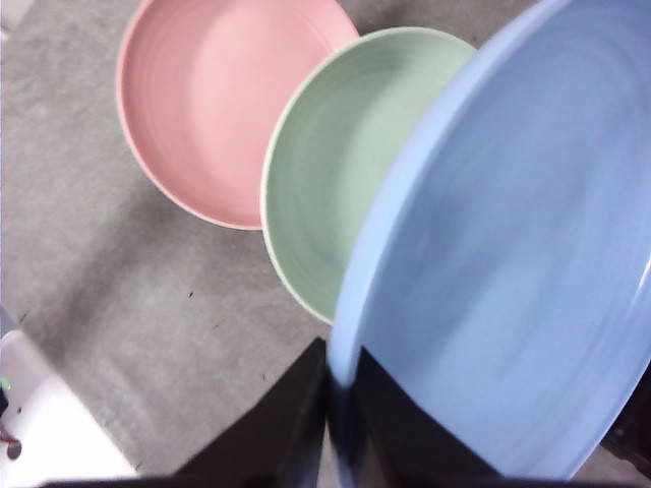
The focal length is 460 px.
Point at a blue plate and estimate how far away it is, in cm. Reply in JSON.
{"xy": [495, 290], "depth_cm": 18.6}
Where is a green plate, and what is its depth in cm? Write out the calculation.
Pixel: (344, 126)
Edges: (277, 272), (407, 27)
Size in pixels = √((407 − 277)² + (272 − 27)²) = 277 px
Actual size ≈ 15.8 cm
Distance = focal length × actual size ÷ size in pixels = 460 × 15.8 ÷ 277 = 26.2 cm
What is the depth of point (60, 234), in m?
0.511
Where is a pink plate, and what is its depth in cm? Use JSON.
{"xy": [211, 70], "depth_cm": 36.0}
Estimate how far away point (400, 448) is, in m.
0.072
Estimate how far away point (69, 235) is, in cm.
50.7
